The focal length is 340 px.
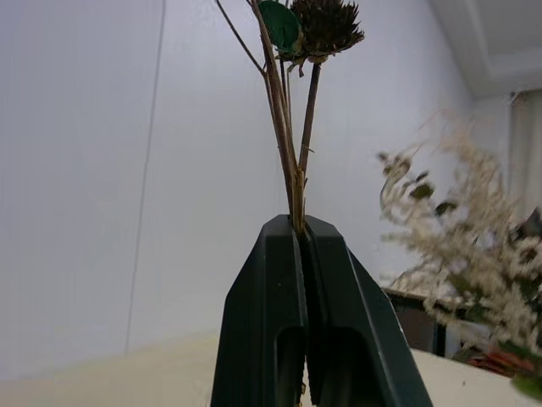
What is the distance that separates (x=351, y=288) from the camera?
64mm

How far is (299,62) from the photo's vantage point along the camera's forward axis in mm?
110

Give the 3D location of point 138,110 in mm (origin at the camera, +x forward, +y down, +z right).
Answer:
(559, -158, -222)

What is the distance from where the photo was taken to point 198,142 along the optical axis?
2.117 feet

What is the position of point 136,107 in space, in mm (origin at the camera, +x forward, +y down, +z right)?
(557, -163, -224)

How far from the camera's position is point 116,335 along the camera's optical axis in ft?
1.805

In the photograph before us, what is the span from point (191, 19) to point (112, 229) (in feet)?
1.341

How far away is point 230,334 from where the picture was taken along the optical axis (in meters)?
0.061

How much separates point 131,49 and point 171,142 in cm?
16.3

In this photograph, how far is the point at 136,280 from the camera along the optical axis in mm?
571

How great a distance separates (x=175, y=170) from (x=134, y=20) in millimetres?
256

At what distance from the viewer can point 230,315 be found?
6.5cm

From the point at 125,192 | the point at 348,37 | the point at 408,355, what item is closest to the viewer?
the point at 408,355

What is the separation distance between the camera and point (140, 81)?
0.558 m

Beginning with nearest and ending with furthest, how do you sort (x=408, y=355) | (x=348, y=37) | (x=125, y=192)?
1. (x=408, y=355)
2. (x=348, y=37)
3. (x=125, y=192)

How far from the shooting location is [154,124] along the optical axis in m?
0.582

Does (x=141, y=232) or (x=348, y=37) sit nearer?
(x=348, y=37)

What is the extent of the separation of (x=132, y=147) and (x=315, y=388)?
559 millimetres

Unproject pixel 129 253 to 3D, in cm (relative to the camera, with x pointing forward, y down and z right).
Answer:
(56.0, 8.1, -23.8)

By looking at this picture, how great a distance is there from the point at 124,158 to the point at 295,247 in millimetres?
538

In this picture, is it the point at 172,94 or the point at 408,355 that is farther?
the point at 172,94

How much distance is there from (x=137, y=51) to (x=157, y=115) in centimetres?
10.7

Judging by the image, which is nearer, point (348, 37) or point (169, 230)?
point (348, 37)
